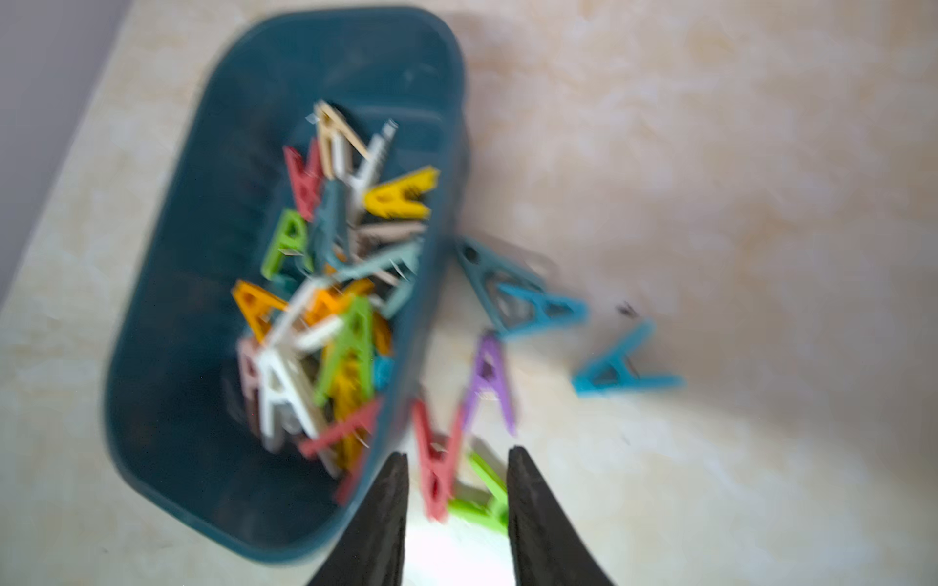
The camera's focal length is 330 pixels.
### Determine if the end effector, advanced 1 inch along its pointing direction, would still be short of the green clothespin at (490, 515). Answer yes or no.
Yes

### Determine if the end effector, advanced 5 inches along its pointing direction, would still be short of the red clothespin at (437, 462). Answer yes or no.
No

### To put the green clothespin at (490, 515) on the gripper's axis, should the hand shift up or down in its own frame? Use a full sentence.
In the gripper's frame, pointing straight at the green clothespin at (490, 515) requires the gripper to move down.

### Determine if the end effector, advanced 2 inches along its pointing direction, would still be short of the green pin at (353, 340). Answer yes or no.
Yes

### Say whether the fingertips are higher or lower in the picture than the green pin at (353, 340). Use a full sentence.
The fingertips are lower in the picture.

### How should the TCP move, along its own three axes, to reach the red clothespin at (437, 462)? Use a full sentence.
In gripper coordinates, the offset from the fingertips to the red clothespin at (437, 462) is 13 millimetres to the left, 67 millimetres down and 54 millimetres forward.

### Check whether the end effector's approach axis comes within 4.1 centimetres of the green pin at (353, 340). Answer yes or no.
No

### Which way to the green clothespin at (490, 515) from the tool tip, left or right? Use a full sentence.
To bring the tool in line with the green clothespin at (490, 515), nudge it right.

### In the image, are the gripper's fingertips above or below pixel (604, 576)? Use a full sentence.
The gripper's fingertips appear above pixel (604, 576) in the image.

